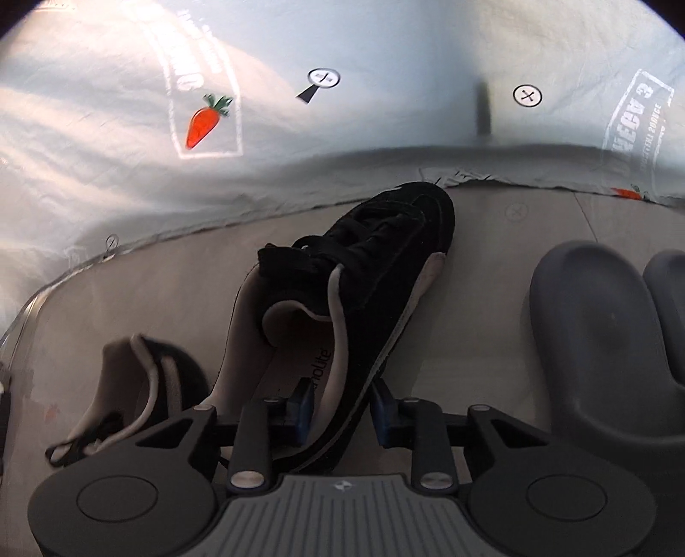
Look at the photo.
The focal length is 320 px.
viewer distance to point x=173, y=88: 9.4 in.
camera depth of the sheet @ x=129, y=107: 9.6 in.
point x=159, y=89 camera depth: 9.2 in.
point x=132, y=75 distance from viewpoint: 8.2 in.
